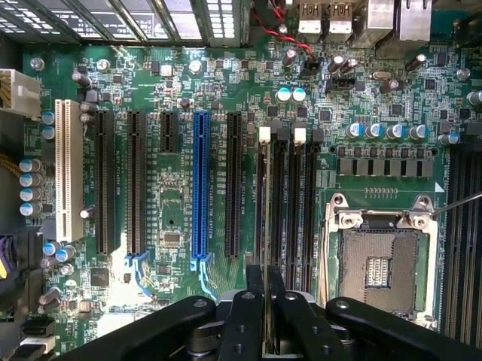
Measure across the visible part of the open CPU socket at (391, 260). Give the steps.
True size: about 7.6 cm
Edge pixels: (320, 259), (435, 261)
Apparent size = sqrt((435 - 320)^2 + (261 - 259)^2) = 115 px
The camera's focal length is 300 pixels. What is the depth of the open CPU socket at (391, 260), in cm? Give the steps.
Depth = focal length * true size / apparent size = 300 * 7.6 / 115 = 19.8 cm
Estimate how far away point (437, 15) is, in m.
0.174
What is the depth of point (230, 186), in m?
0.186
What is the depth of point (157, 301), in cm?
19.5
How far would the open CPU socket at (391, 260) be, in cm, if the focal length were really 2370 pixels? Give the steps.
Depth = focal length * true size / apparent size = 2370 * 7.6 / 115 = 156.6 cm
